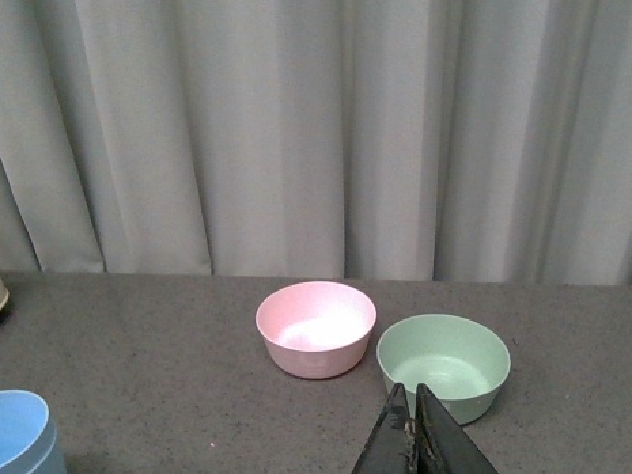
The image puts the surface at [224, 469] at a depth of 425 mm.
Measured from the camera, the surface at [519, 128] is 594 mm away.
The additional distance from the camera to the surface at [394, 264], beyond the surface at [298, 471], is 269 mm.
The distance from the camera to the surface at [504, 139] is 609 mm.
